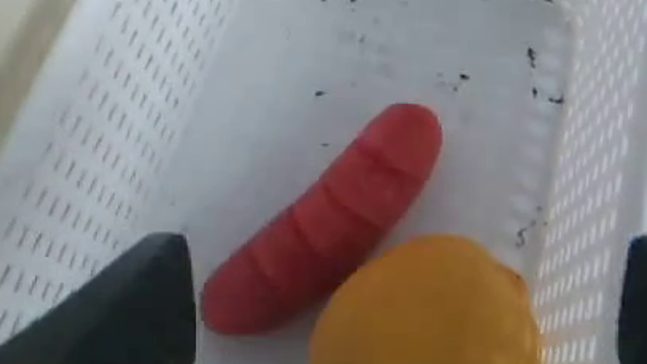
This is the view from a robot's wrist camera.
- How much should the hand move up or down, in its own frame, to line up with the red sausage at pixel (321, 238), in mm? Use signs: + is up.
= -53
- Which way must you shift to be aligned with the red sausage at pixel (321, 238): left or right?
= left
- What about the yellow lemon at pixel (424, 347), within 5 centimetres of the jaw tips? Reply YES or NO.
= NO
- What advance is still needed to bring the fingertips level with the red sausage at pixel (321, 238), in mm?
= 100
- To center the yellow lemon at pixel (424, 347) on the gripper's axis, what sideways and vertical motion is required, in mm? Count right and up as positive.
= (4, -58)
